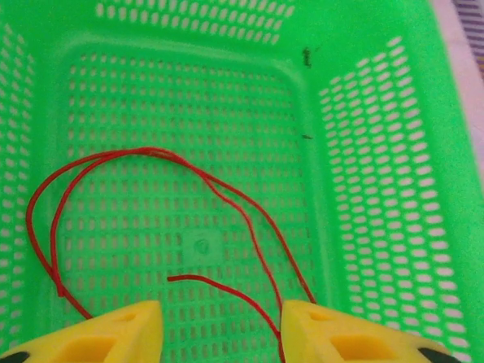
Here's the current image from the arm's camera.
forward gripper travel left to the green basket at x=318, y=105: 19.5 cm
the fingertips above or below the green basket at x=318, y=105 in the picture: below
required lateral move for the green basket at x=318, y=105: right
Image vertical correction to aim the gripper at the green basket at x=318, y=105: up
